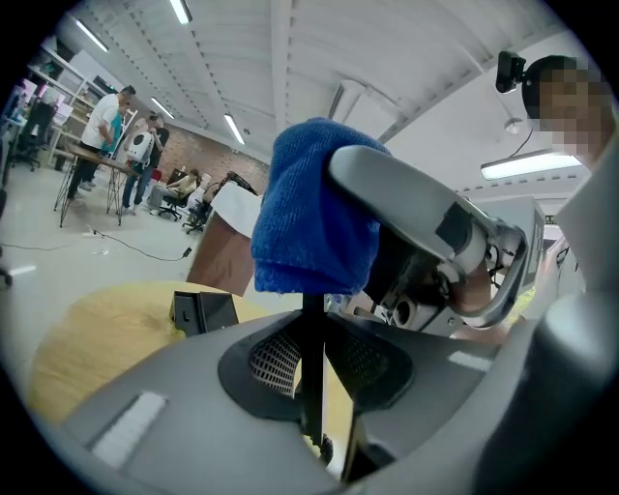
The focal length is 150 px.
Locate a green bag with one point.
Green bag not found.
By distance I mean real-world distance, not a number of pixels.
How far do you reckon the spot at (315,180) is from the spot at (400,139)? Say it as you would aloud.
Two hundred fifty-seven centimetres.
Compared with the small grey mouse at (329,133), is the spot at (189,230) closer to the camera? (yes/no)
No small grey mouse in this image.
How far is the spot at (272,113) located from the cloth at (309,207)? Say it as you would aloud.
Three hundred fifty-eight centimetres.
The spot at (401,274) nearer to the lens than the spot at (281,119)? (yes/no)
Yes.
